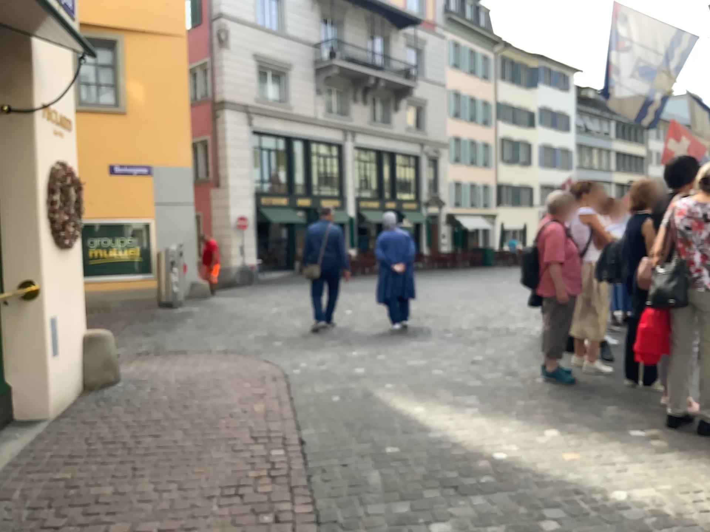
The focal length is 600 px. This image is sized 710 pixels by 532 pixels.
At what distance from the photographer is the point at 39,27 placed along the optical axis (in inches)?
144

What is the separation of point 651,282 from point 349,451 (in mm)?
2153

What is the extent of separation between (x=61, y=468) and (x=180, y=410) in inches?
44.9

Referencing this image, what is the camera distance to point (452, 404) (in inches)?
172

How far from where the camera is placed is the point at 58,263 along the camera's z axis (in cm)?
448

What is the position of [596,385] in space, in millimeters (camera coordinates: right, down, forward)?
(1945, 936, 4703)

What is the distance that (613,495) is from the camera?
111 inches

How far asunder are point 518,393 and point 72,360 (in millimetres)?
3494

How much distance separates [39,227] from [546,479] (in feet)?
12.0

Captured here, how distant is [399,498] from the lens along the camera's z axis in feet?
9.63

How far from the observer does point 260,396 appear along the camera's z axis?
491 cm

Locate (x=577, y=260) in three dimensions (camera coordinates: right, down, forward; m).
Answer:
(1.83, -0.05, 4.80)

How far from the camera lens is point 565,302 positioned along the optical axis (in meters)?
4.82

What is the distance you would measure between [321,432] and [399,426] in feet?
1.70

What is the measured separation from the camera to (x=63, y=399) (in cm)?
453

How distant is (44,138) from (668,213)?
4.27 metres

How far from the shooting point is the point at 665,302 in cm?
370

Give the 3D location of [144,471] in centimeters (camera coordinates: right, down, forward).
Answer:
(-116, 116, 339)
